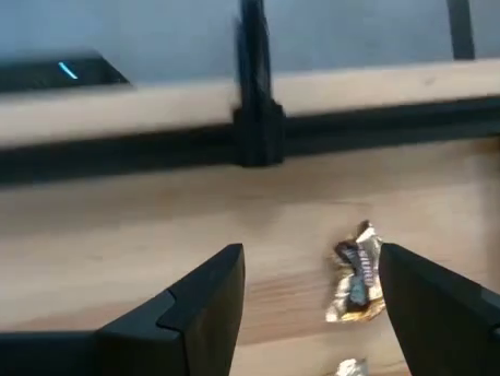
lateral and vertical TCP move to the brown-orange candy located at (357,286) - Right by 1.1 inches, then down by 2.2 inches.
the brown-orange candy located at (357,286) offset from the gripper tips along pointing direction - 2.5 inches.
